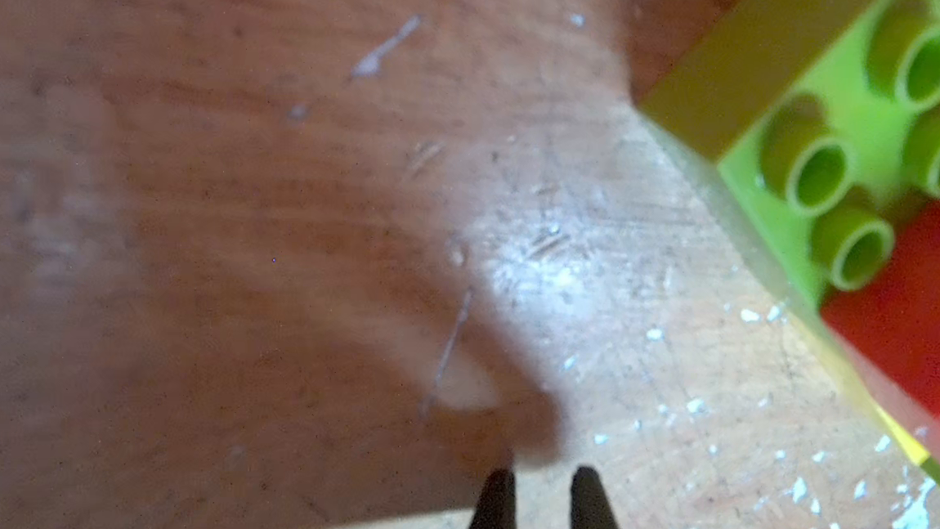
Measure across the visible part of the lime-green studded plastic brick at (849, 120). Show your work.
Real size ≈ 3.5 cm
Edge pixels: (737, 5), (926, 199)
Size in the image = √((926 − 737)² + (199 − 5)²) = 271 px
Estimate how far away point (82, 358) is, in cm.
6.3
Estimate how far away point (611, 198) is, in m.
0.081
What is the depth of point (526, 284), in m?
0.082
